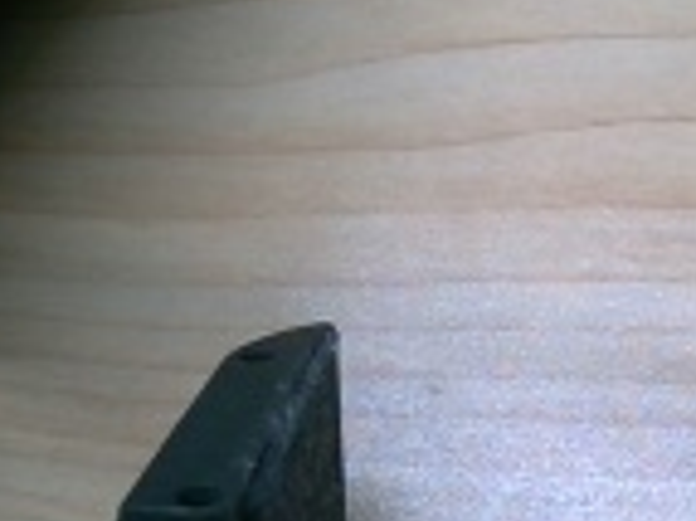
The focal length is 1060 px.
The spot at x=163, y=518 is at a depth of 3 inches.
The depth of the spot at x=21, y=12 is 6 inches.
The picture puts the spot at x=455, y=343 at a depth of 5 inches.
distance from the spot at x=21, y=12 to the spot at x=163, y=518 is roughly 4 inches
